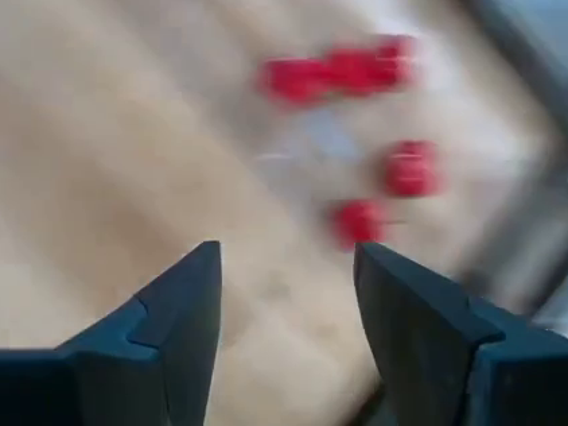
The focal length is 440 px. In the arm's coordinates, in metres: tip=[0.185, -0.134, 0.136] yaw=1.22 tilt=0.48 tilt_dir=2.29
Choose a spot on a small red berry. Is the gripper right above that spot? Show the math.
Small red berry: pixel (358, 219)
Going straight down, the gripper lands at: (207, 231)
Error right in the image ≈ 0.098 m
Error up in the image ≈ 0.007 m
Image right, in the arm's axes = (cos(yaw), sin(yaw)) = (cos(1.22), sin(1.22)) = (0.344, 0.939)
Image up, in the arm's axes = (-sin(yaw), cos(yaw)) = (-0.939, 0.344)
Move = error right × image right + error up × image up = 0.098 × (0.344, 0.939) + 0.007 × (-0.939, 0.344) = (0.027, 0.094) m
New position = tip + move = (0.185, -0.134) + (0.027, 0.094) = (0.212, -0.040) m
Distance to move = √(0.027² + 0.094²) = 0.098 m
Lined up (within 0.02 m)? 0.098 ≥ 0.02, so no
